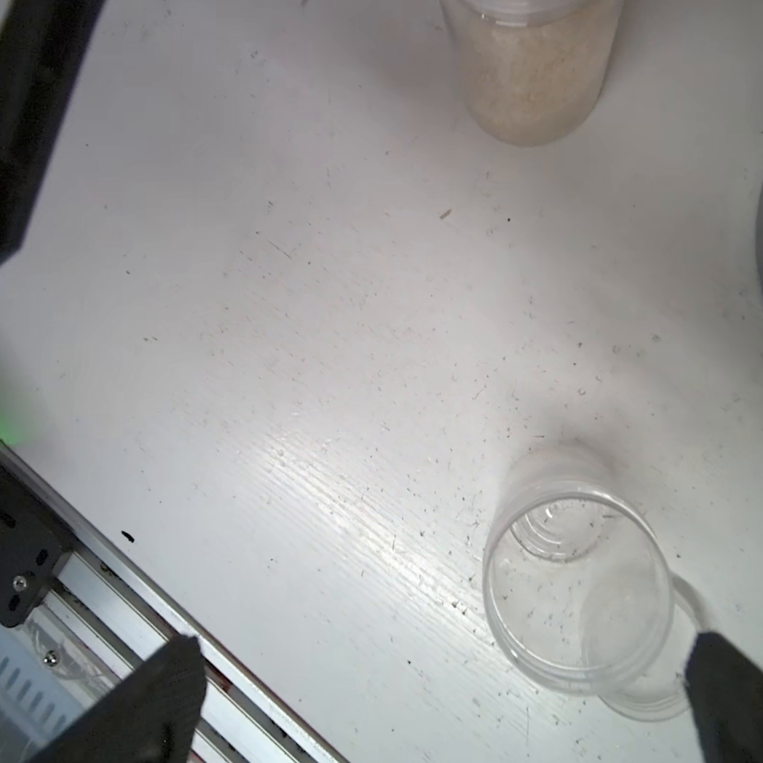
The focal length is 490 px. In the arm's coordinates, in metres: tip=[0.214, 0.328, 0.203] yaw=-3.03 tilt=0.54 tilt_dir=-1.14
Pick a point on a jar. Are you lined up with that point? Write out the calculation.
Jar: pixel (534, 4)
Going straight down, the gripper lands at: (510, 491)
Gap right in the image ≈ 0.015 m
Gap up in the image ≈ 0.179 m
Image right, in the arm's axes = (cos(yaw), sin(yaw)) = (cos(-3.03), sin(-3.03)) = (-0.994, -0.111)
Image up, in the arm's axes = (-sin(yaw), cos(yaw)) = (0.111, -0.994)
Move = gap right × image right + gap up × image up = 0.015 × (-0.994, -0.111) + 0.179 × (0.111, -0.994) = (0.005, -0.180) m
Goal = tip + move = (0.214, 0.328) + (0.005, -0.180) = (0.219, 0.148) m
Distance to move = √(0.005² + (-0.180)²) = 0.180 m
Lined up (within 0.02 m)? 0.180 ≥ 0.02, so no
